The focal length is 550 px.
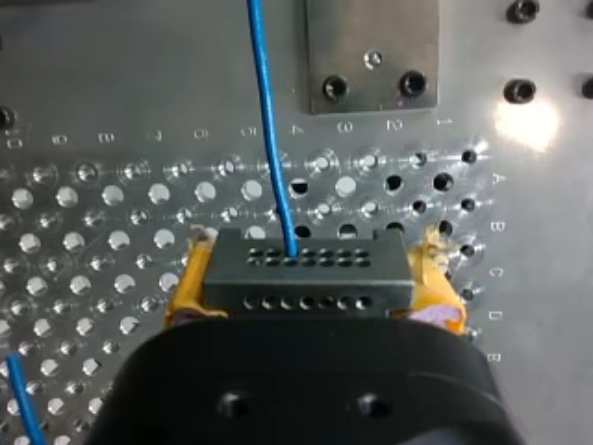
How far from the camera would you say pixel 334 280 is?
113 mm

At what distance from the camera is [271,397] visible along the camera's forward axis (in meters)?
0.07

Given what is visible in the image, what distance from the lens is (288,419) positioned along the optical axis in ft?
0.23

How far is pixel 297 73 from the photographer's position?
225mm

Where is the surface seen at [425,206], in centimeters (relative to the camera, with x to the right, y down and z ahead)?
(5.5, -0.7, 23.4)

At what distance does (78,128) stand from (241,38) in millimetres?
79

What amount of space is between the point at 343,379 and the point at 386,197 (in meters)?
0.16

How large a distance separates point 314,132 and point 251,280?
0.416ft

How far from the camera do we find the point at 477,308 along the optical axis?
0.24 metres

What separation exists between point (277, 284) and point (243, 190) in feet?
0.42

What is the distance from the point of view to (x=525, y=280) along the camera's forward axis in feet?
0.78

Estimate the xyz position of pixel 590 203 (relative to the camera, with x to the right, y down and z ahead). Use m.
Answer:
(0.121, -0.008, 0.228)

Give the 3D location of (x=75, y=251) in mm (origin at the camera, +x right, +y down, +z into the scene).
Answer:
(-98, 13, 248)

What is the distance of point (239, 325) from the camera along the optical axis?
8.6cm

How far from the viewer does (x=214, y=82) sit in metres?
0.23

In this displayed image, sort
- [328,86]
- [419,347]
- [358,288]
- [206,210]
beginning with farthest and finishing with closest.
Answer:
[206,210], [328,86], [358,288], [419,347]

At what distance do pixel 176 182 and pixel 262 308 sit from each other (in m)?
0.13

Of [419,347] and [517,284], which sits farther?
[517,284]

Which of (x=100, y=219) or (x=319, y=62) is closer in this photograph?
(x=319, y=62)

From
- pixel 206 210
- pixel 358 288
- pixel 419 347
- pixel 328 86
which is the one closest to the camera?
pixel 419 347

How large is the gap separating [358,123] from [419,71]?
0.102 feet

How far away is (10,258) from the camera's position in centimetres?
25.1
